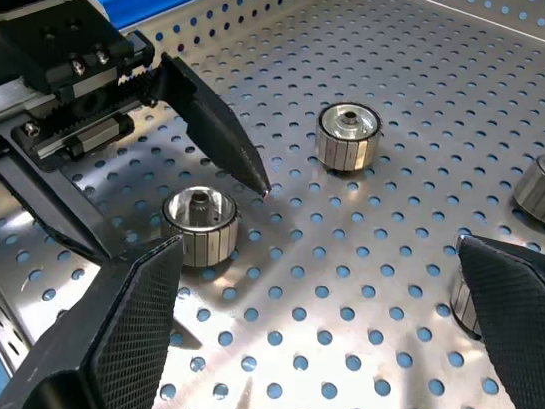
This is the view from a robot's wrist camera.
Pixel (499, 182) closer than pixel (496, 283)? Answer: No.
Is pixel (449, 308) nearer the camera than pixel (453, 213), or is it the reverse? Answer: pixel (449, 308)
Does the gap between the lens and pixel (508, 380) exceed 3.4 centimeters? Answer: Yes.
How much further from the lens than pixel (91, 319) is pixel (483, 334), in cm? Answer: 2.7
